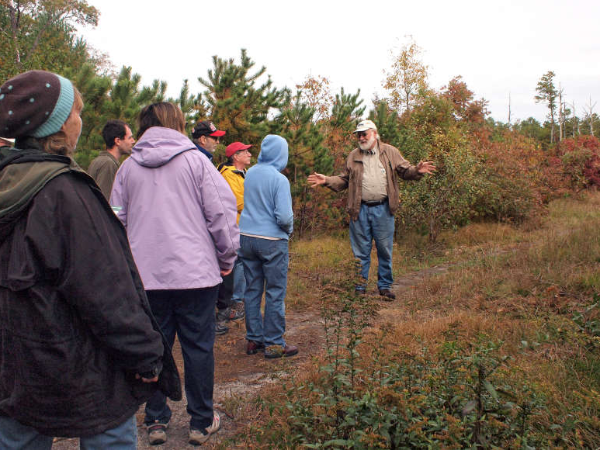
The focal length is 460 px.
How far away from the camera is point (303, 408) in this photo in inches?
106

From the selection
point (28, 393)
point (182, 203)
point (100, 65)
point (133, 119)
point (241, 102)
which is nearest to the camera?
point (28, 393)

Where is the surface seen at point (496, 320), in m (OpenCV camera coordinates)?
(1.71, 0.83, 4.03)

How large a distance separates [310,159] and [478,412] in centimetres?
741

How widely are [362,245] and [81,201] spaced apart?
5.00m

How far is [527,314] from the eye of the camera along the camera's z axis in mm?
4065

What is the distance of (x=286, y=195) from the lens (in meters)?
4.07

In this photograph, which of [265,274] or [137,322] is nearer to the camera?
[137,322]

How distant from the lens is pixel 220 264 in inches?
111

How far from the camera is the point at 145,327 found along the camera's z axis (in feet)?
5.03

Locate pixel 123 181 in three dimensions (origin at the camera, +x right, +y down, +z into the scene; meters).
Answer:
(-1.06, -0.26, 2.77)

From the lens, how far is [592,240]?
5.69 metres

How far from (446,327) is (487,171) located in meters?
7.55

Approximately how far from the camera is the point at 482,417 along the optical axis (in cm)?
209

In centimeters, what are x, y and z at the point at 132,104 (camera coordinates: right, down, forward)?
(-220, -159, 605)

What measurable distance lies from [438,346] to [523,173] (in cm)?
908

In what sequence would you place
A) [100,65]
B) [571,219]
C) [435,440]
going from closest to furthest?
[435,440] < [571,219] < [100,65]

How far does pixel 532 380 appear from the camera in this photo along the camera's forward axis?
8.91ft

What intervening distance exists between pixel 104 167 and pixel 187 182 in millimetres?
2059

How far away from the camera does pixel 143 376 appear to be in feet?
5.20

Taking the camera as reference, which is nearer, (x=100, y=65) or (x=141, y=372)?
(x=141, y=372)

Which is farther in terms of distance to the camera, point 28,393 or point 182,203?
point 182,203

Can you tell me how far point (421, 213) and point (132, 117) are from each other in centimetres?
612
